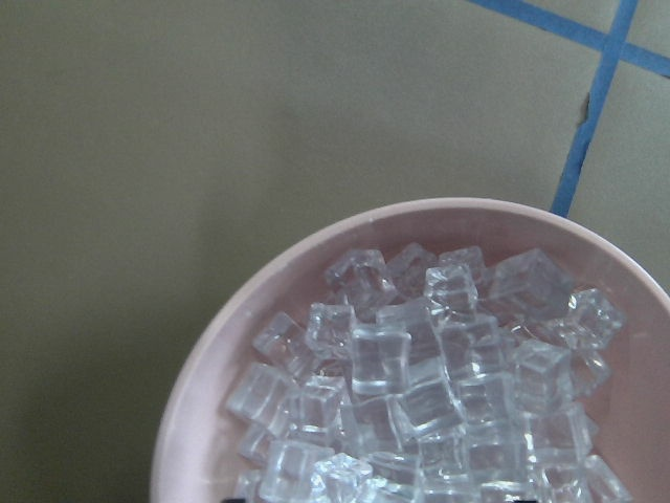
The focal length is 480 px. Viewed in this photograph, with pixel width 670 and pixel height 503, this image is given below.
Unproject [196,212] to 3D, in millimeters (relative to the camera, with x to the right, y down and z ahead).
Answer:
(-72, -19, 250)

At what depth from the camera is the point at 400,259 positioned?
0.22 metres

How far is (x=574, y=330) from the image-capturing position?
0.648 ft

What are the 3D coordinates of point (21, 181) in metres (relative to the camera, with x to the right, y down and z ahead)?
(-0.158, -0.034, 0.242)

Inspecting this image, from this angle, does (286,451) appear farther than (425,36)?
No

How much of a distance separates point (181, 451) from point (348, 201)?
14.3cm

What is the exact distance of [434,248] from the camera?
21.8 centimetres

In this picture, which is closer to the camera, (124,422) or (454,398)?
(454,398)

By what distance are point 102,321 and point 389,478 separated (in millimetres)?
162

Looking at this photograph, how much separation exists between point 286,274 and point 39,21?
0.619ft

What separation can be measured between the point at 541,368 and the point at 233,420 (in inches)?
5.28

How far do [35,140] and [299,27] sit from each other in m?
0.14

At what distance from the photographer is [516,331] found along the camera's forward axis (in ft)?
0.69

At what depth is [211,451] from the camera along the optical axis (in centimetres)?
20.3

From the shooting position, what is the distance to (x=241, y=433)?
21.9 cm

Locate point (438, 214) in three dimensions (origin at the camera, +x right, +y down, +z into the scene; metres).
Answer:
(0.035, -0.012, 0.168)

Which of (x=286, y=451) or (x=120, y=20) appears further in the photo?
(x=120, y=20)

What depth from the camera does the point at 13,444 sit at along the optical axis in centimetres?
24.8

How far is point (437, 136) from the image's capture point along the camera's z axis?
0.26 m

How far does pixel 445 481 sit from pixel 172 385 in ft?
0.47

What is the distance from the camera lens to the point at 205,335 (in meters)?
0.15
